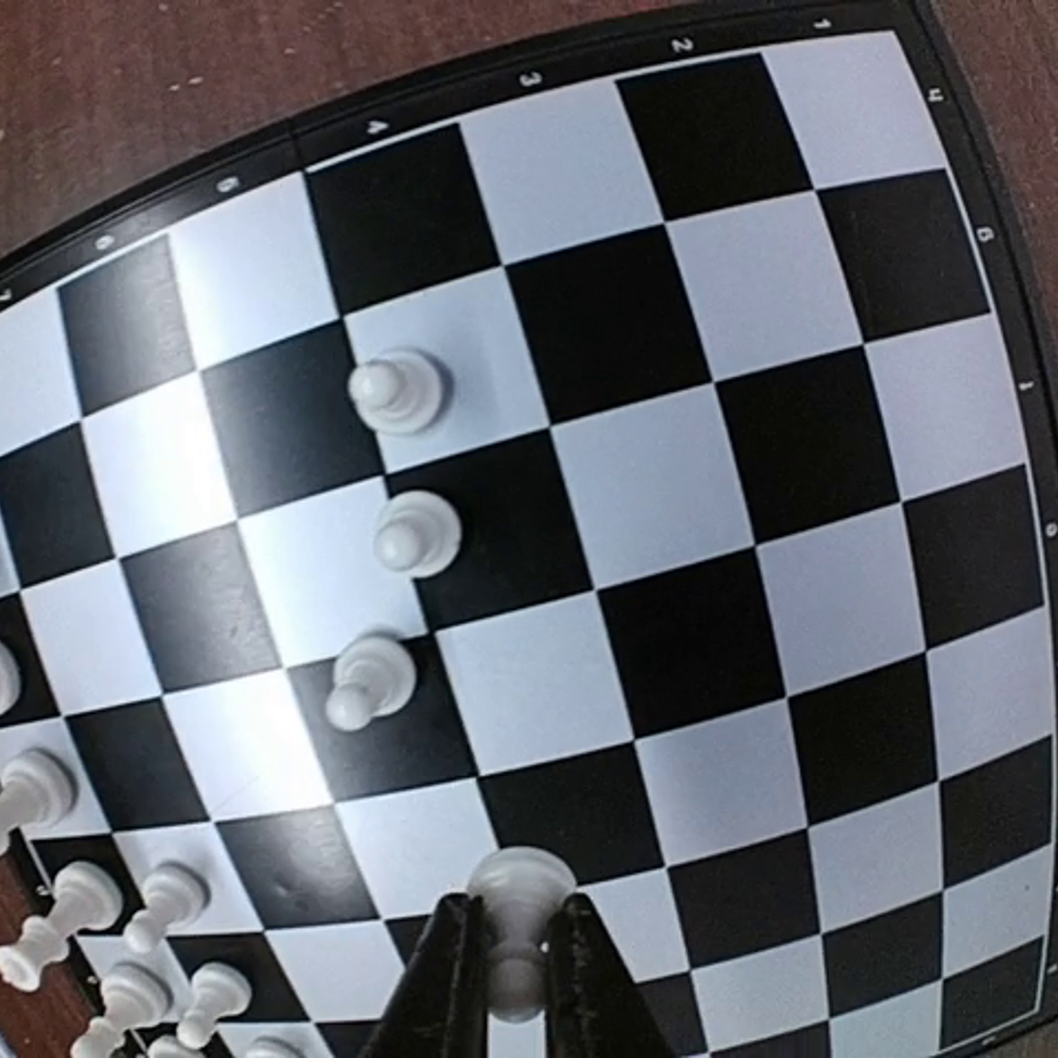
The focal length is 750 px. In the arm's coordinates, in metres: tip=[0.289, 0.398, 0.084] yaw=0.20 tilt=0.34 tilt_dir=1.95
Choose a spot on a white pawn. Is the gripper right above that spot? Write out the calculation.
White pawn: at (516, 880)
Going straight down, the gripper lands at: (517, 923)
Gap right in the picture ~ 0.000 m
Gap up in the picture ~ 0.007 m
Picture right, in the arm's axes = (cos(yaw), sin(yaw)) = (cos(0.20), sin(0.20)) = (0.980, 0.199)
Picture up, in the arm's axes = (-sin(yaw), cos(yaw)) = (-0.199, 0.980)
Move = gap right * picture right + gap up * picture up = 0.000 * (0.980, 0.199) + 0.007 * (-0.199, 0.980) = (-0.001, 0.007) m
Target = tip + move = (0.289, 0.398) + (-0.001, 0.007) = (0.288, 0.405) m
Length of the move = sqrt((-0.001)**2 + 0.007**2) = 0.007 m
Lined up (within 0.02 m)? 0.007 < 0.02, so yes
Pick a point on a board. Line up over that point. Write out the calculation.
Board: at (715, 441)
Going straight down, the gripper lands at: (517, 923)
Gap right in the picture ~ 0.036 m
Gap up in the picture ~ 0.065 m
Picture right, in the arm's axes = (cos(yaw), sin(yaw)) = (cos(0.20), sin(0.20)) = (0.980, 0.199)
Picture up, in the arm's axes = (-sin(yaw), cos(yaw)) = (-0.199, 0.980)
Move = gap right * picture right + gap up * picture up = 0.036 * (0.980, 0.199) + 0.065 * (-0.199, 0.980) = (0.022, 0.071) m
Target = tip + move = (0.289, 0.398) + (0.022, 0.071) = (0.311, 0.469) m
Length of the move = sqrt(0.022**2 + 0.071**2) = 0.074 m
Lined up already (within 0.02 m)? 0.074 >= 0.02, so no
